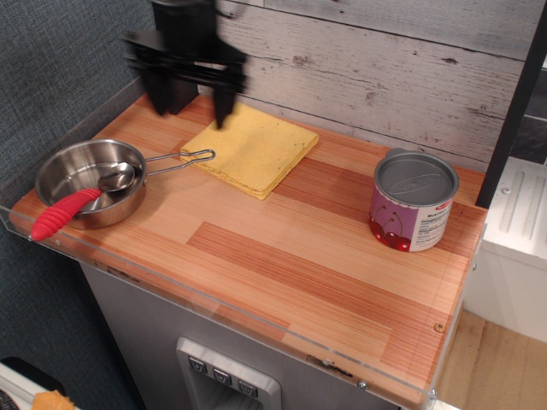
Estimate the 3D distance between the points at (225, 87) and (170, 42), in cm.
5.1
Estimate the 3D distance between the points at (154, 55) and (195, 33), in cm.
5.5
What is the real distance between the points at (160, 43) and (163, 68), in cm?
2.9
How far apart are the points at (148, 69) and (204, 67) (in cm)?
4.4
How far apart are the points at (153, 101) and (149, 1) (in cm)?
9.7
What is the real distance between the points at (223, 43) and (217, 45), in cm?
0.5
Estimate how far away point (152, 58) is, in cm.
41.2
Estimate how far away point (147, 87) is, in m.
0.418
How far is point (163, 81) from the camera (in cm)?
43.1
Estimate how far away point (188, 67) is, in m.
0.405
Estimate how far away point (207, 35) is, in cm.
39.5
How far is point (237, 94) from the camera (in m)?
0.424
